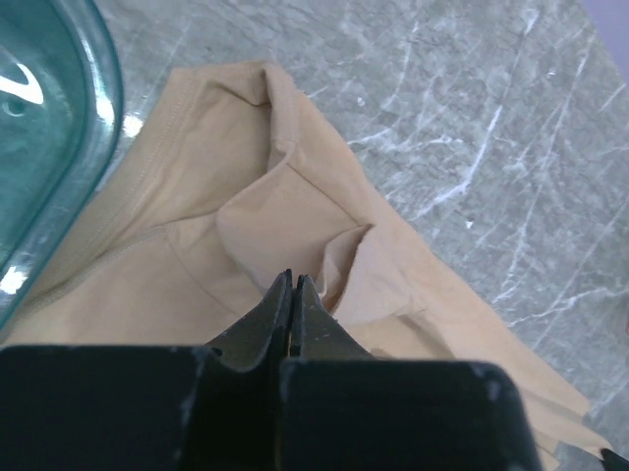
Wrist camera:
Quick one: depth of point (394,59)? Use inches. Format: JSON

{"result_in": 13.1}

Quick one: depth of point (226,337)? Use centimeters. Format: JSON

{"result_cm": 8.6}

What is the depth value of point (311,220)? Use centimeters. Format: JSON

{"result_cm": 30.6}

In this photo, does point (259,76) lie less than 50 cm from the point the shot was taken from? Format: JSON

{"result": true}

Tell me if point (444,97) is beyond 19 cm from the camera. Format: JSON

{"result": true}

